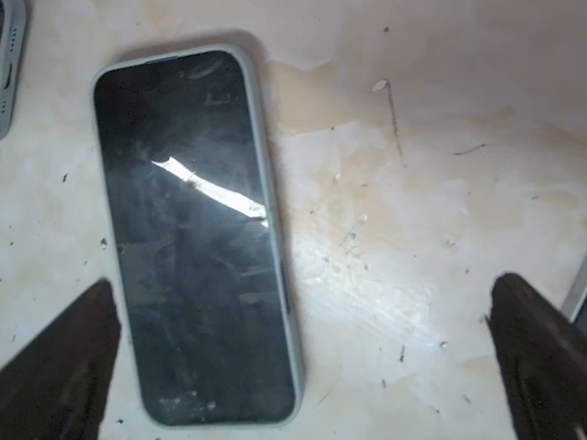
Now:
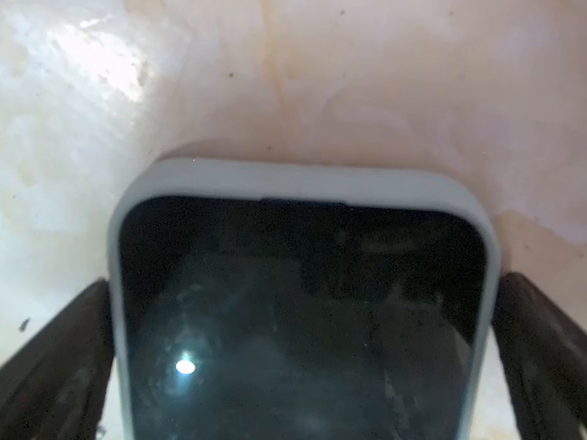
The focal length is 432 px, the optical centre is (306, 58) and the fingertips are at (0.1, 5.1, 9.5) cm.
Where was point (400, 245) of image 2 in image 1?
[205, 72]
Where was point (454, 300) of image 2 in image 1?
[236, 95]
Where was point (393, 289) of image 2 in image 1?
[207, 96]
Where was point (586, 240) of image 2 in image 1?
[313, 68]
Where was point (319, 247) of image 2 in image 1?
[171, 82]
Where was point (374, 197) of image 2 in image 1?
[188, 51]
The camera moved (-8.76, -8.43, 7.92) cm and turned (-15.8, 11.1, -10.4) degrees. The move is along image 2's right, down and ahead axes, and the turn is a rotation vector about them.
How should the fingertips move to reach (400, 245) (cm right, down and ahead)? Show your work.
Same point in image 1: (205, 72)
Lens distortion: small
Without the rotation = (205, 72) rotated by (15.8, -11.1, 10.4) degrees = (116, -81)
Parallax in y = -81 − 245 = -326 px
Pixels from centre = -81 − 58 = -139 px
Depth = (focal length × move down − pixels from centre × move ahead) ÷ parallax = (432 × (-8.43) − (-139) × 7.92) ÷ (-326) = (-3641.76 − (-1100.88)) ÷ (-326) = -2540.88 ÷ (-326) = 7.8 cm
Right of the camera ≈ 1.7 cm
Down from the camera ≈ 3.1 cm
Offset = (right, down, depth) − fingertips = (1.7, 3.1, 7.8) − (0.1, 5.1, 9.5) = (1.6, -2.0, -1.7) cm
Would closing now pinch that exact spot? no
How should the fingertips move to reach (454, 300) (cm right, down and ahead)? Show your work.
Same point in image 1: (236, 95)
Lens distortion: small
Without the rotation = (236, 95) rotated by (15.8, -11.1, 10.4) degrees = (149, -49)
Parallax in y = -49 − 300 = -349 px
Pixels from centre = -49 − 58 = -107 px
Depth = (focal length × move down − pixels from centre × move ahead) ÷ parallax = (432 × (-8.43) − (-107) × 7.92) ÷ (-349) = (-3641.76 − (-847.44)) ÷ (-349) = -2794.32 ÷ (-349) = 8.0 cm
Right of the camera ≈ 2.7 cm
Down from the camera ≈ 4.2 cm
Offset = (right, down, depth) − fingertips = (2.7, 4.2, 8.0) − (0.1, 5.1, 9.5) = (2.6, -0.9, -1.5) cm
Would closing now pinch that exact spot? maybe
